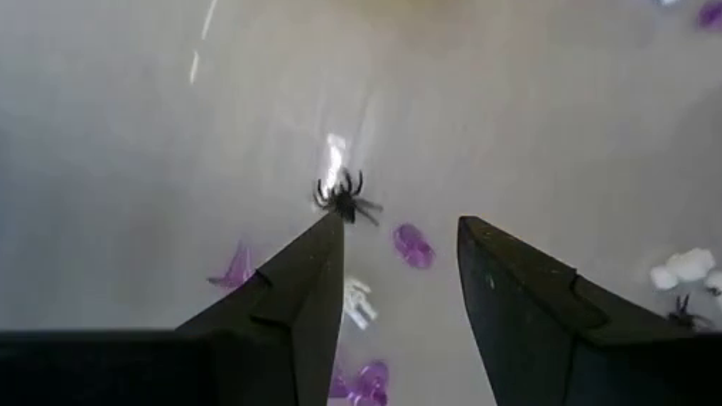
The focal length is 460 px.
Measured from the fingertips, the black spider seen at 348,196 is 0.113 meters away.
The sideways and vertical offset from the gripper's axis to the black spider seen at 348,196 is 0.016 meters left and 0.039 meters down.
